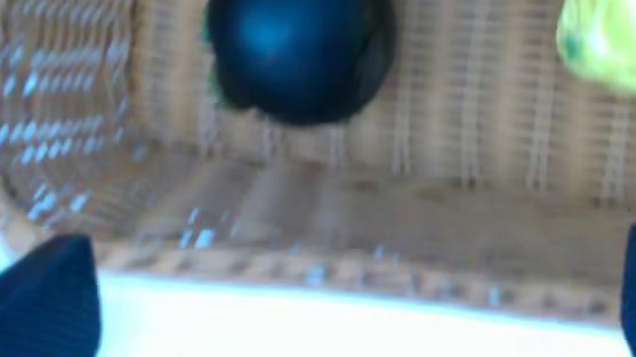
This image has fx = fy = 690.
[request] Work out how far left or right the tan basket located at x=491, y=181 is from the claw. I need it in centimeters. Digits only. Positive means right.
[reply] +6
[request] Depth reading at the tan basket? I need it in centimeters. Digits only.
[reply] 27
